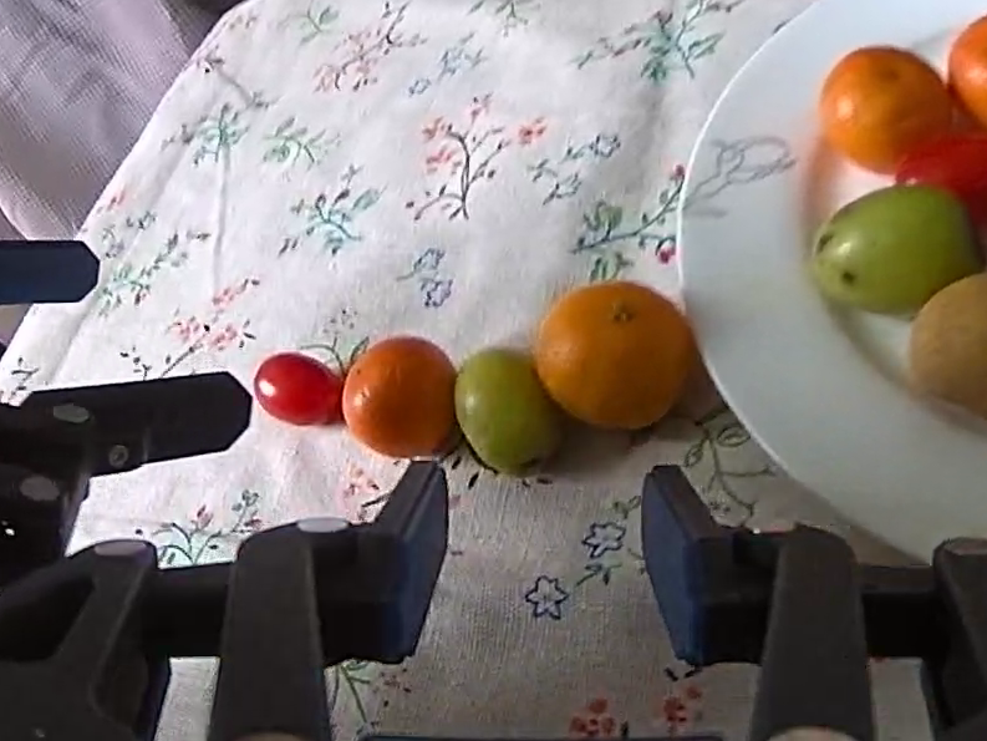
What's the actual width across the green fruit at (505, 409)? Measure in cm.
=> Roughly 2.1 cm.
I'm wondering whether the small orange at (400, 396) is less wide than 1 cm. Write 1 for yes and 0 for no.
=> 0
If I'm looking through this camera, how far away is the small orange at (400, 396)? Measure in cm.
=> Roughly 21.7 cm.
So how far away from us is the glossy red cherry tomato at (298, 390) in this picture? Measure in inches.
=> Roughly 9.6 in.
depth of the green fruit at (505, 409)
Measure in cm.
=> Roughly 20.6 cm.
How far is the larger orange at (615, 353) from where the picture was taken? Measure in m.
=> Roughly 0.195 m.
